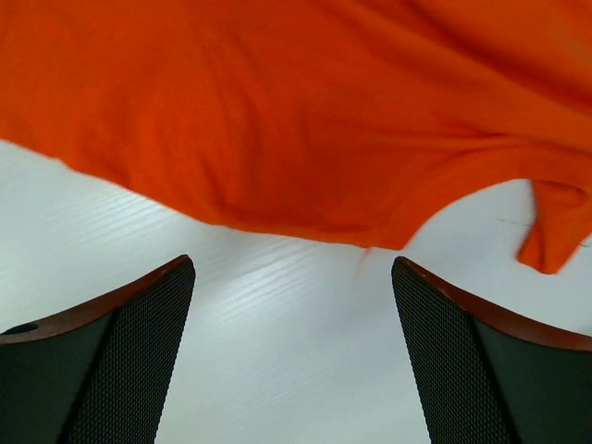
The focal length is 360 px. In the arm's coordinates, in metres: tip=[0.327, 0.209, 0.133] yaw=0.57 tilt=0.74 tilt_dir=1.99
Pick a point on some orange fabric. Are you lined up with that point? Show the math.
Orange fabric: at (331, 120)
Going straight down, the gripper lands at: (272, 223)
Error right in the image: about 0.042 m
Error up in the image: about 0.073 m
Image right, in the arm's axes = (cos(yaw), sin(yaw)) = (cos(0.57), sin(0.57)) = (0.842, 0.540)
Image up, in the arm's axes = (-sin(yaw), cos(yaw)) = (-0.540, 0.842)
Move = error right * image right + error up * image up = 0.042 * (0.842, 0.540) + 0.073 * (-0.540, 0.842) = (-0.004, 0.084) m
Target = tip + move = (0.327, 0.209) + (-0.004, 0.084) = (0.323, 0.293) m
Distance to move = sqrt((-0.004)^2 + 0.084^2) = 0.084 m
Lined up (within 0.02 m)? 0.084 >= 0.02, so no
